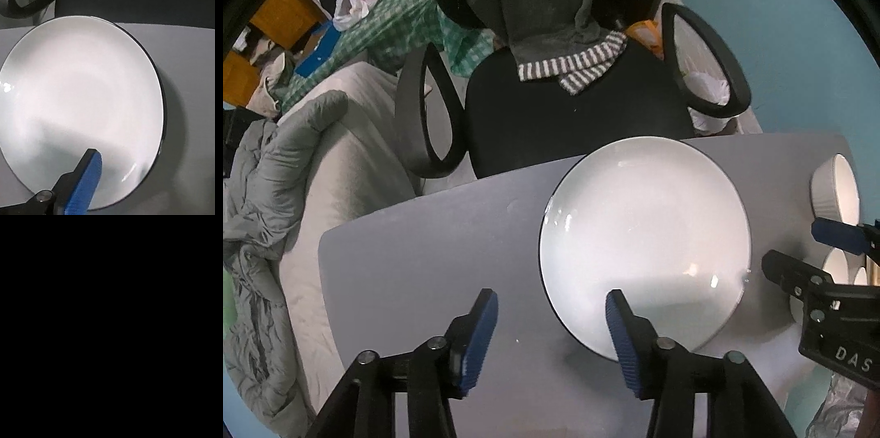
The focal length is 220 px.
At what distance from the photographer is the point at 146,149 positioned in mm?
166

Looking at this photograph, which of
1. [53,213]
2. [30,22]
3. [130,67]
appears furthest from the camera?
[30,22]

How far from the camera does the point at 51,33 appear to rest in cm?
18.5

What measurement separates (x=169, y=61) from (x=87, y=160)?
5.23 inches

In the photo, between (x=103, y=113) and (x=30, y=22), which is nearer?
(x=103, y=113)

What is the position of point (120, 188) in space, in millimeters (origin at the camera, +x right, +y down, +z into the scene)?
(9, 66, 171)

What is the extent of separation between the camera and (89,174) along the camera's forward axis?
104 millimetres

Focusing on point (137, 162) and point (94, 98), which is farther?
point (94, 98)

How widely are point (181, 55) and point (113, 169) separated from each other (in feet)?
0.404

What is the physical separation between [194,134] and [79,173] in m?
0.134

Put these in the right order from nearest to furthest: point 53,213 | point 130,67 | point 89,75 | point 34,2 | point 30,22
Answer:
point 53,213 < point 130,67 < point 89,75 < point 34,2 < point 30,22

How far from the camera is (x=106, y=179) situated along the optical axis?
18.4cm

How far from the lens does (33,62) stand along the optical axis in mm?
200

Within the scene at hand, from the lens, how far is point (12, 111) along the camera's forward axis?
0.209 m

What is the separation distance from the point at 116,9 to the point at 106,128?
0.329 metres

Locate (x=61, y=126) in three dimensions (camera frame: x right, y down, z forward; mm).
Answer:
(-46, 18, 210)

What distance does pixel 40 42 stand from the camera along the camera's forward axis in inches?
7.51

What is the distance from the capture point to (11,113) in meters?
0.209

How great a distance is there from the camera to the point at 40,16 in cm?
97.2

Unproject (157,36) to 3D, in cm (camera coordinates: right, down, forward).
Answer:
(4.6, -7.0, 19.8)

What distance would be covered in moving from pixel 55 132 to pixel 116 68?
0.089 m

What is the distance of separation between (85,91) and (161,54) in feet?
0.263

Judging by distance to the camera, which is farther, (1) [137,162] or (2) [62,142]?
(2) [62,142]
